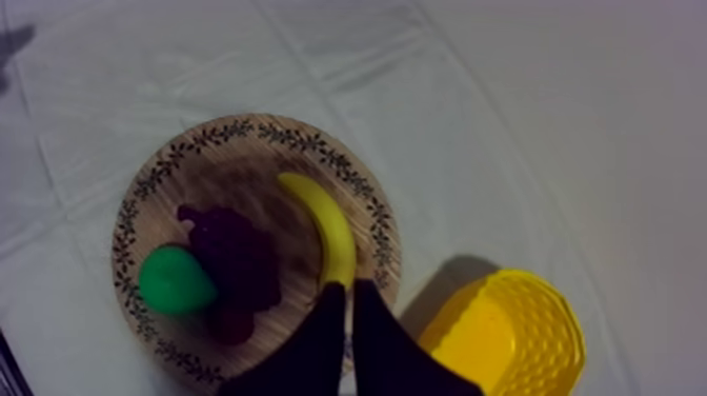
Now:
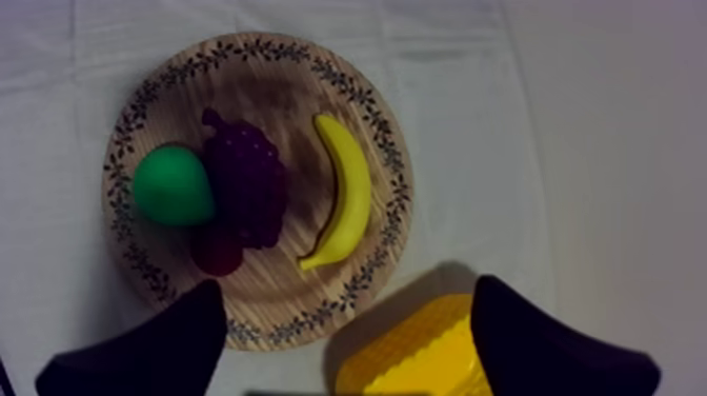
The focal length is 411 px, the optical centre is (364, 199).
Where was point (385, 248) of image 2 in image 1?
[383, 268]
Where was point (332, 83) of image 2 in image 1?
[282, 142]
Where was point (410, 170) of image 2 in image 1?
[381, 190]
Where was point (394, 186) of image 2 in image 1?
[371, 211]
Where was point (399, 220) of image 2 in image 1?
[387, 239]
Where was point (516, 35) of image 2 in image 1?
[441, 24]
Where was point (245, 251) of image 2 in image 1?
[256, 315]
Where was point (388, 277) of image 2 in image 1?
[396, 294]
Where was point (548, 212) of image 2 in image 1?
[537, 174]
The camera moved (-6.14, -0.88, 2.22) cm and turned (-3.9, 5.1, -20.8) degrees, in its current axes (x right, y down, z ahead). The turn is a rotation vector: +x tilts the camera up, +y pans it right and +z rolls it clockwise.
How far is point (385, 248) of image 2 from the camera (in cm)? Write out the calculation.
Same point in image 1: (383, 268)
Lens distortion: small
Without the rotation = (383, 268) rotated by (3.9, -5.1, 20.8) degrees = (327, 236)
Disparity in x = 327 − 385 = -58 px
Pixels from centre = 327 − 364 = -37 px
Depth = (focal length × move right − pixels from centre × move ahead) ÷ disparity = (411 × (-6.14) − (-37) × 2.22) ÷ (-58) = (-2523.54 − (-82.14)) ÷ (-58) = -2441.4 ÷ (-58) = 42.1 cm
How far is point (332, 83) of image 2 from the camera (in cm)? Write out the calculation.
Same point in image 1: (282, 142)
Lens distortion: small
Without the rotation = (282, 142) rotated by (3.9, -5.1, 20.8) degrees = (274, 79)
Disparity in x = 274 − 332 = -58 px
Pixels from centre = 274 − 364 = -90 px
Depth = (focal length × move right − pixels from centre × move ahead) ÷ disparity = (411 × (-6.14) − (-90) × 2.22) ÷ (-58) = (-2523.54 − (-199.8)) ÷ (-58) = -2323.74 ÷ (-58) = 40.1 cm
